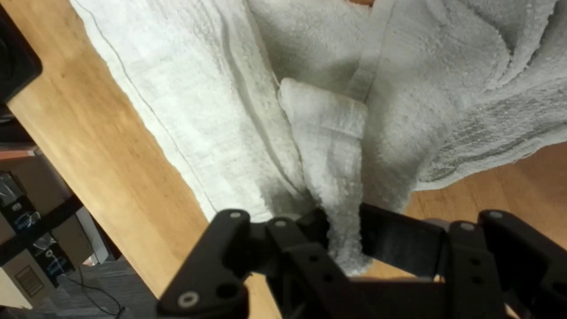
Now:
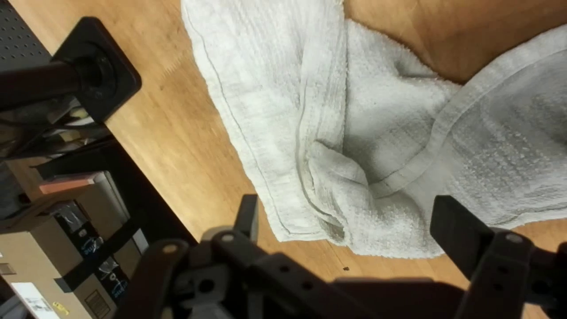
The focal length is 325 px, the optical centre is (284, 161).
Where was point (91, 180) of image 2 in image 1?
[31, 152]
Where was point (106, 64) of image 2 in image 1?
[0, 44]
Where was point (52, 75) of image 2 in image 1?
out of view
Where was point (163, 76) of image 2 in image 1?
[64, 64]
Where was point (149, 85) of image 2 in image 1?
[50, 71]
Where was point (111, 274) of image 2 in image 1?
[48, 250]
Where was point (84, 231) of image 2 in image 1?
[18, 205]
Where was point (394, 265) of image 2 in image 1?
hidden
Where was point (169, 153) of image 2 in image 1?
[75, 143]
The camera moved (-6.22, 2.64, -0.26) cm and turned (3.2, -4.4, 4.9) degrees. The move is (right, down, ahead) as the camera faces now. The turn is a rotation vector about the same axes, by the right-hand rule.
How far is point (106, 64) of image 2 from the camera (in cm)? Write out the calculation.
Same point in image 1: (0, 44)
Lens distortion: small
Corrected for the turn = (0, 44) rotated by (-3.2, 4.4, -4.9) degrees = (38, 92)
Parallax in x = 38 - 106 = -68 px
Pixels from centre = 38 - 284 = -246 px
Depth = (focal length * move right - pixels from centre * move ahead) / parallax = (325 * (-6.22) - (-246) * (-0.26)) / (-68) = (-2021.5 - 63.96) / (-68) = -2085.46 / (-68) = 30.7 cm
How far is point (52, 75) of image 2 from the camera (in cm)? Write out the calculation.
Same point in image 1: out of view, so can't triangulate
Depth by eye: about 27.6 cm
